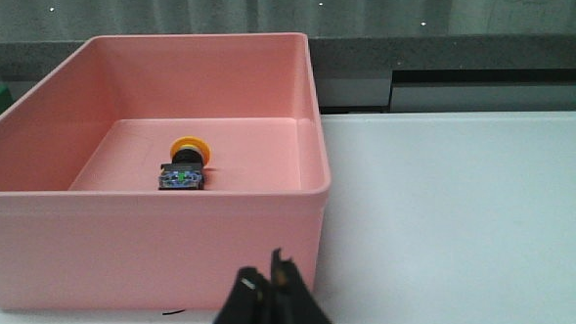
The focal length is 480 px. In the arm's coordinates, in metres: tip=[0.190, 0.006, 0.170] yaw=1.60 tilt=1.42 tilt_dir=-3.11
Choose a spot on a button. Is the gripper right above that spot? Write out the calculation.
Button: at (183, 165)
Going straight down, the gripper lands: below the image
Gap right in the image ~ -0.080 m
Gap up in the image ~ 0.288 m
Image right, in the arm's axes = (cos(yaw), sin(yaw)) = (cos(1.60), sin(1.60)) = (-0.029, 1.000)
Image up, in the arm's axes = (-sin(yaw), cos(yaw)) = (-1.000, -0.029)
Move = gap right * image right + gap up * image up = -0.080 * (-0.029, 1.000) + 0.288 * (-1.000, -0.029) = (-0.286, -0.088) m
New position = tip + move = (0.190, 0.006) + (-0.286, -0.088) = (-0.096, -0.082) m
Distance to move = sqrt((-0.286)**2 + (-0.088)**2) = 0.299 m
Lined up (within 0.02 m)? 0.299 >= 0.02, so no
